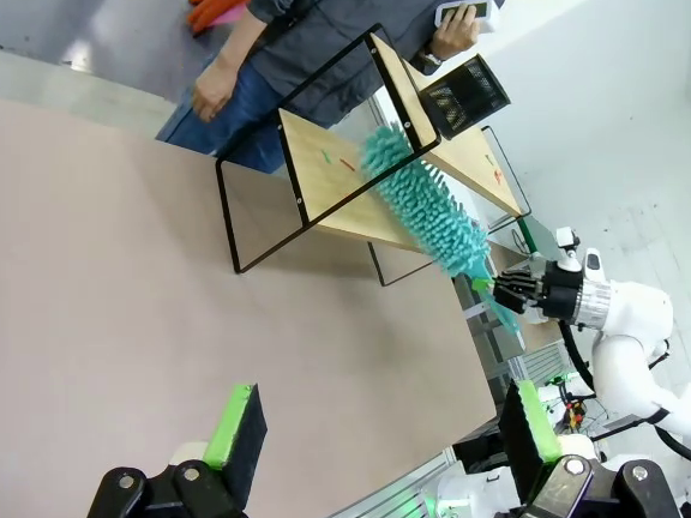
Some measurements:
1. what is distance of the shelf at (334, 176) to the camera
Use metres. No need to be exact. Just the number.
0.7
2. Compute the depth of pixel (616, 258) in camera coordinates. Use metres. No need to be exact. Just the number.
3.0
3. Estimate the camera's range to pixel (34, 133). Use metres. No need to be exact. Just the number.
0.5
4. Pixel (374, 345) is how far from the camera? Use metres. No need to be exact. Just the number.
0.8
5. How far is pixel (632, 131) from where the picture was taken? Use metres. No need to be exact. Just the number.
2.9
